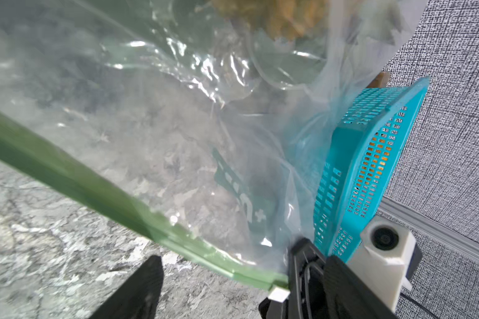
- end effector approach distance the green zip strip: 31 mm
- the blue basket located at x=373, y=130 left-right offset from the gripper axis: right: 120 mm
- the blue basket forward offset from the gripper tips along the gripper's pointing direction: 112 mm
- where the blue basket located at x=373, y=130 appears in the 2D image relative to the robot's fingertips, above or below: above
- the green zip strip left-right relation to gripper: left
